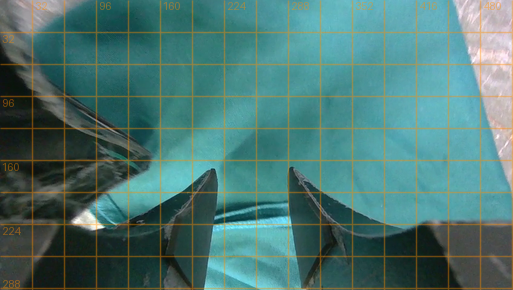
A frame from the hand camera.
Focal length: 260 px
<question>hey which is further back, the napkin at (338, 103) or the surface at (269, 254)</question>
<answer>the surface at (269, 254)</answer>
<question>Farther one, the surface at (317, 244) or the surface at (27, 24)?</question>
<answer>the surface at (27, 24)</answer>
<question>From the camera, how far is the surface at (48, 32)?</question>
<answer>approx. 0.142 meters</answer>
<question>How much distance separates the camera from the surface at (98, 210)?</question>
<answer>approx. 0.169 meters</answer>
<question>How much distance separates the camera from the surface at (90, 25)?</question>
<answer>approx. 0.142 meters</answer>
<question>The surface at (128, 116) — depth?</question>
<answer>approx. 0.155 meters</answer>
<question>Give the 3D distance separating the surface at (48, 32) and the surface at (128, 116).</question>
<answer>approx. 0.060 meters</answer>
